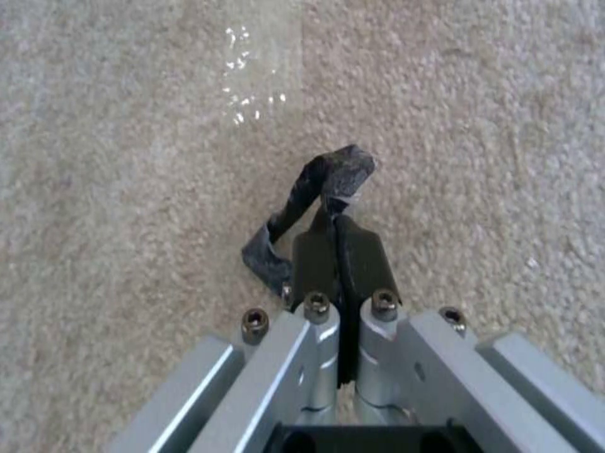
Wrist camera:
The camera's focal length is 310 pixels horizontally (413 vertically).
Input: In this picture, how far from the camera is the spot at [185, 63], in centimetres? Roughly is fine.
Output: 17
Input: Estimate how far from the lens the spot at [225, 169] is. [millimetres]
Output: 151
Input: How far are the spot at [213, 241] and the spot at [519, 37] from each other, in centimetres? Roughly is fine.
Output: 16
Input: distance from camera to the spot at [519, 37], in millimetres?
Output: 142
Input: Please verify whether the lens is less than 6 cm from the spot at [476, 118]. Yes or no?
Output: No
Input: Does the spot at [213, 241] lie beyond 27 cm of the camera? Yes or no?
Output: No
